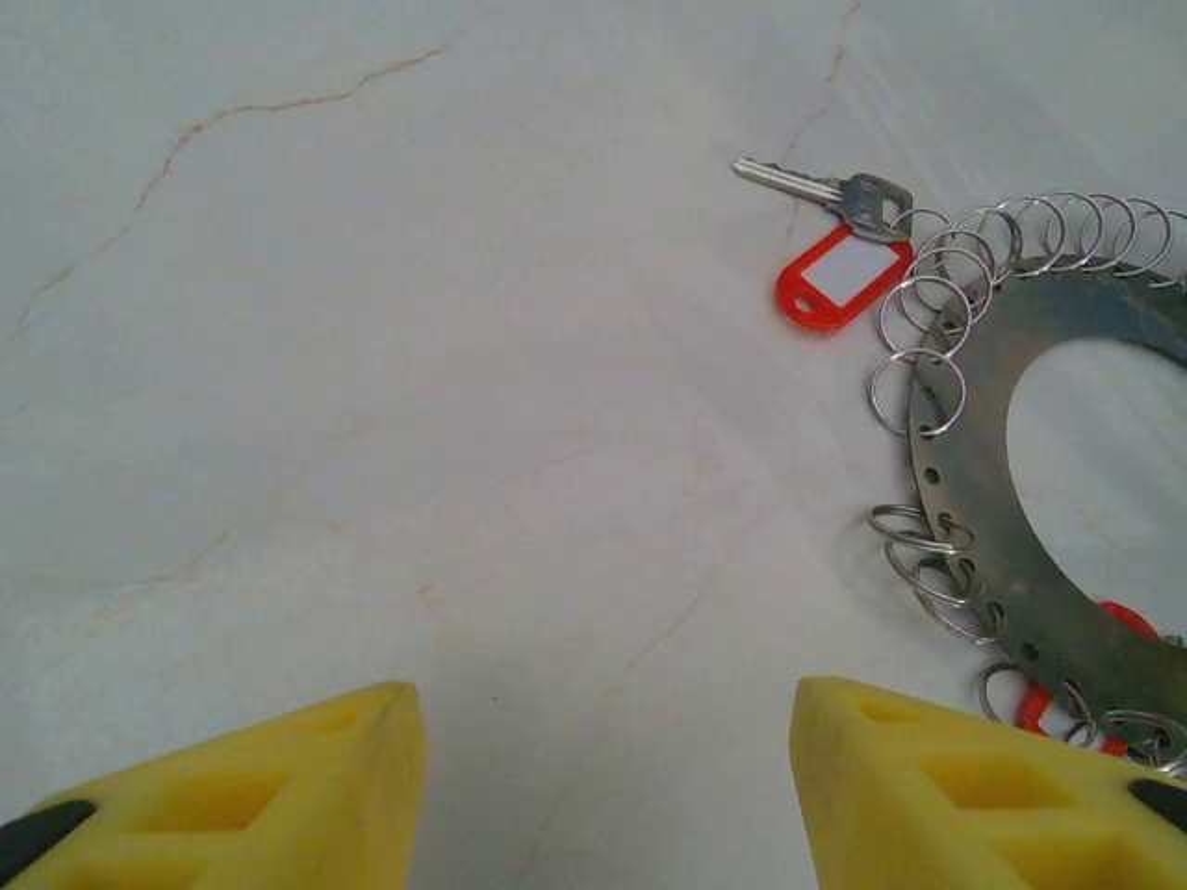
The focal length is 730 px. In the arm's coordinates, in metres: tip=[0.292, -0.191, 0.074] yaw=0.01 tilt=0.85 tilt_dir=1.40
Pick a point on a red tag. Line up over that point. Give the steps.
Red tag: pixel (835, 275)
Going straight down, the gripper lands at: (548, 723)
Offset right in the image ≈ 0.076 m
Offset up in the image ≈ 0.113 m
Image right, in the arm's axes = (cos(yaw), sin(yaw)) = (cos(0.01), sin(0.01)) = (1.000, 0.010)
Image up, in the arm's axes = (-sin(yaw), cos(yaw)) = (-0.010, 1.000)
Move = offset right × image right + offset up × image up = 0.076 × (1.000, 0.010) + 0.113 × (-0.010, 1.000) = (0.075, 0.114) m
Goal = tip + move = (0.292, -0.191) + (0.075, 0.114) = (0.367, -0.077) m
Length of the move = √(0.075² + 0.114²) = 0.136 m
Already lined up (within 0.02 m)? 0.136 ≥ 0.02, so no
